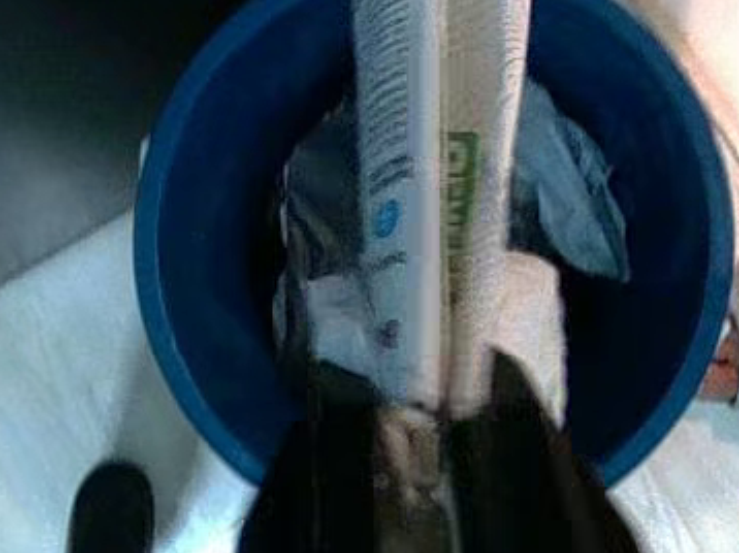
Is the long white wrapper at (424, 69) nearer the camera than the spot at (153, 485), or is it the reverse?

the long white wrapper at (424, 69)

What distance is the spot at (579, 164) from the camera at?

50.3cm

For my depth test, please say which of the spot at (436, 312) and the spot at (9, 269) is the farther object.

the spot at (9, 269)

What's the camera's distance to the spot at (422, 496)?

8.0cm

